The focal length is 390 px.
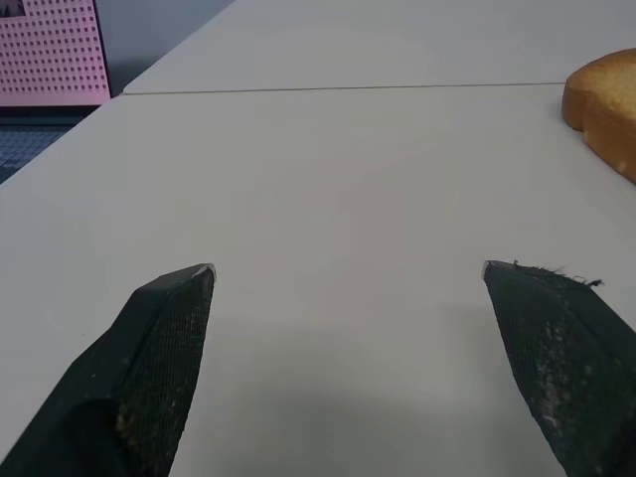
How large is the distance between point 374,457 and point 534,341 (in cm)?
4.6

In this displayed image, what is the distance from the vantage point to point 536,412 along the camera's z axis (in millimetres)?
77

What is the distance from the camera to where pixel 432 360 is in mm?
108

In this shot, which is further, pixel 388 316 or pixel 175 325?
pixel 388 316

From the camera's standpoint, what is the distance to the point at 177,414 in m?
0.075

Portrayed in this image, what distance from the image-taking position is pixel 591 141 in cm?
17.2

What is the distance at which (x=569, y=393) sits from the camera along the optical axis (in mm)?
67

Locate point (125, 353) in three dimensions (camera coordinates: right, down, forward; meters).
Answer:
(-0.030, 0.018, 0.062)

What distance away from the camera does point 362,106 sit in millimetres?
237

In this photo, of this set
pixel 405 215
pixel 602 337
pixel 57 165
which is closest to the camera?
pixel 602 337

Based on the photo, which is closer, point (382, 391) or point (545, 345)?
point (545, 345)

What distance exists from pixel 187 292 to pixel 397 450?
0.201 feet

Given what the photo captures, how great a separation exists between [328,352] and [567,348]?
63 mm

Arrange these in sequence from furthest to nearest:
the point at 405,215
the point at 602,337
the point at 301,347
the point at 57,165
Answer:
the point at 57,165 > the point at 405,215 > the point at 301,347 > the point at 602,337

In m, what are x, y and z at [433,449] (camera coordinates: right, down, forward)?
(0.027, 0.048, 0.090)

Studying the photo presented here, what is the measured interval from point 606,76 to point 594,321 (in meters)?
0.172

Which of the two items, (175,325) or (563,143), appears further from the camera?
(563,143)

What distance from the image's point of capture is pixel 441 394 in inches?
3.93

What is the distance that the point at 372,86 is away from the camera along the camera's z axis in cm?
25.4

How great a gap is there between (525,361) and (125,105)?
1.034ft

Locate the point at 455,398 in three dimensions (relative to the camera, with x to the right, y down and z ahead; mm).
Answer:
(35, 39, 97)

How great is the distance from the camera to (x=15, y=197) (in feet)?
0.719

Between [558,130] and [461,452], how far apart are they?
17.1 cm
